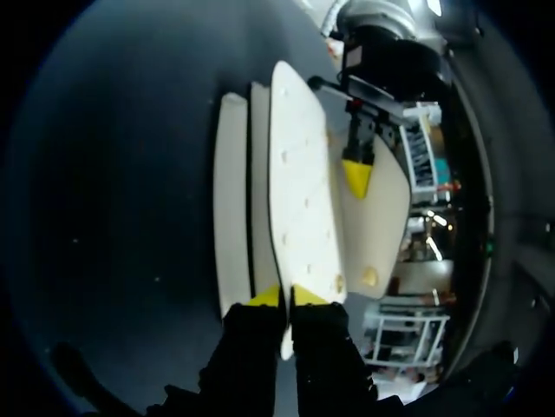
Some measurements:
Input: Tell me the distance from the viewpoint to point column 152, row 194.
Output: 85 mm
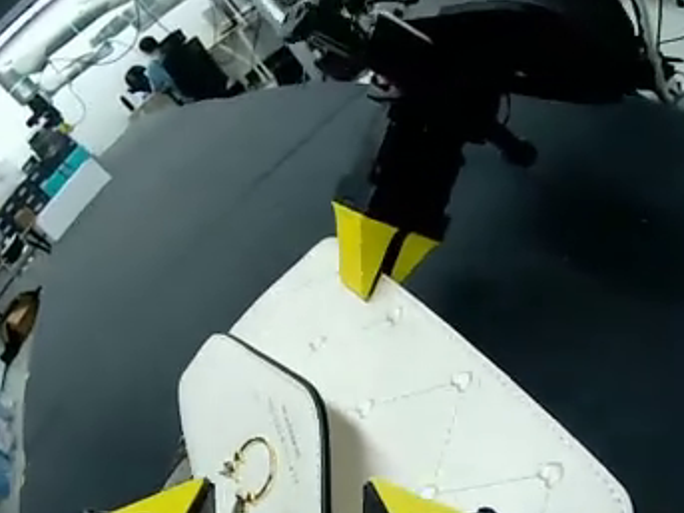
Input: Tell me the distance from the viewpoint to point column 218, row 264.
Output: 405 mm
